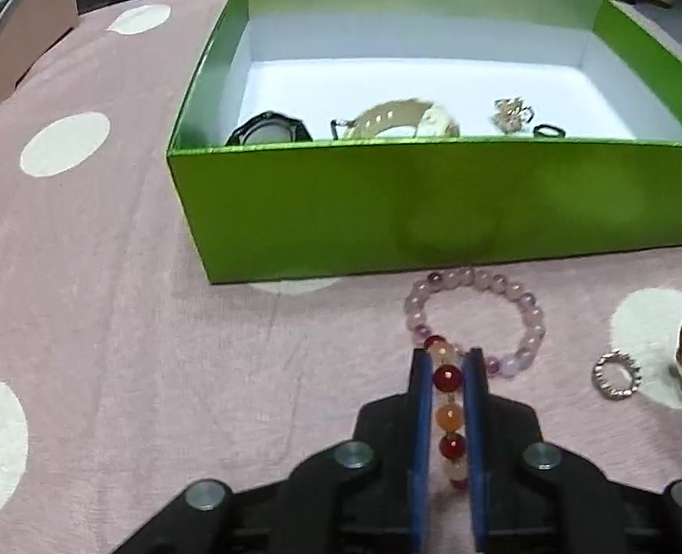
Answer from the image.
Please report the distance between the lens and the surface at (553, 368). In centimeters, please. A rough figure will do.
18 centimeters, roughly.
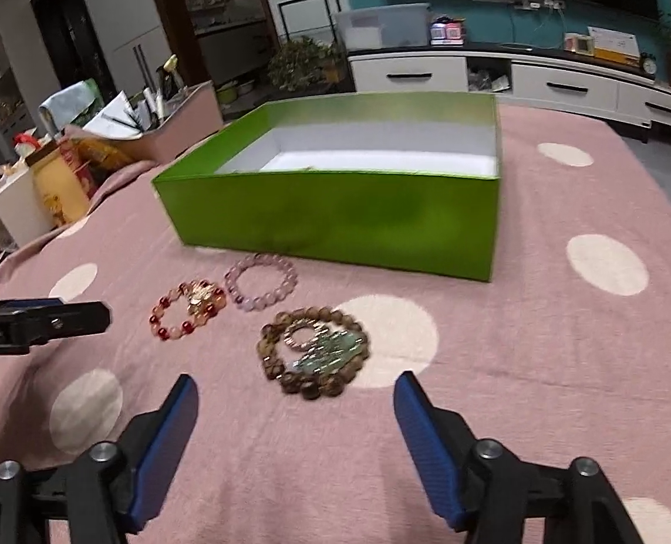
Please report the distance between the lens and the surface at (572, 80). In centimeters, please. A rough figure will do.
133 centimeters, roughly.
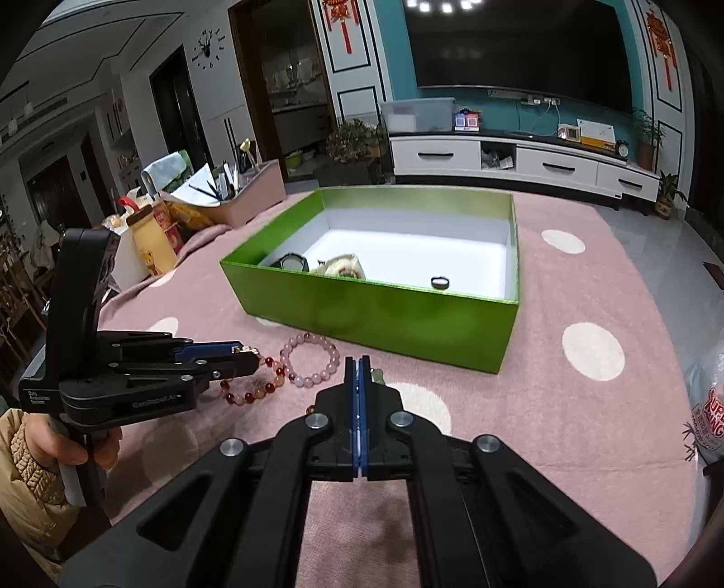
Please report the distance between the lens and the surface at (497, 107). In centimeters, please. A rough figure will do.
147 centimeters, roughly.
